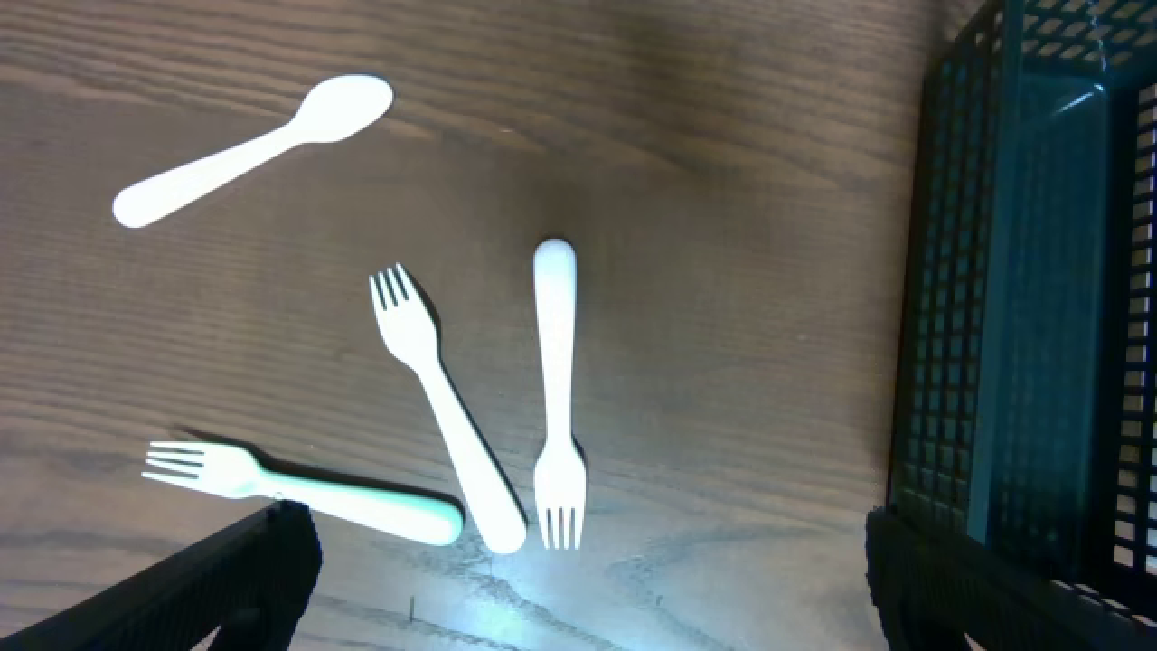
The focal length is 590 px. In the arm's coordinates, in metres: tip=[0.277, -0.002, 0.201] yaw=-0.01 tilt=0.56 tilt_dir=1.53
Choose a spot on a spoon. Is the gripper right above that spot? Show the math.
Spoon: pixel (348, 100)
Where the gripper would land: (572, 434)
Gap right in the image ≈ -0.123 m
Gap up in the image ≈ 0.179 m
Image right, in the arm's axes = (cos(yaw), sin(yaw)) = (cos(-0.01), sin(-0.01)) = (1.000, -0.010)
Image up, in the arm's axes = (-sin(yaw), cos(yaw)) = (0.010, 1.000)
Move = gap right · image right + gap up · image up = -0.123 · (1.000, -0.010) + 0.179 · (0.010, 1.000) = (-0.121, 0.180) m
Goal = tip + move = (0.277, -0.002) + (-0.121, 0.180) = (0.156, 0.178) m
Distance to move = √((-0.121)² + 0.180²) = 0.217 m
Lined up (within 0.02 m)? 0.217 ≥ 0.02, so no
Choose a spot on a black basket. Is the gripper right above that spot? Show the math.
Black basket: pixel (1022, 434)
Where the gripper would land: (572, 434)
Gap right in the image ≈ 0.235 m
Gap up in the image ≈ 0.000 m
Image right, in the arm's axes = (cos(yaw), sin(yaw)) = (cos(-0.01), sin(-0.01)) = (1.000, -0.010)
Image up, in the arm's axes = (-sin(yaw), cos(yaw)) = (0.010, 1.000)
Move = gap right · image right + gap up · image up = 0.235 · (1.000, -0.010) + 0.000 · (0.010, 1.000) = (0.235, -0.002) m
Goal = tip + move = (0.277, -0.002) + (0.235, -0.002) = (0.512, -0.004) m
Distance to move = √(0.235² + (-0.002)²) = 0.235 m
Lined up (within 0.02 m)? 0.235 ≥ 0.02, so no
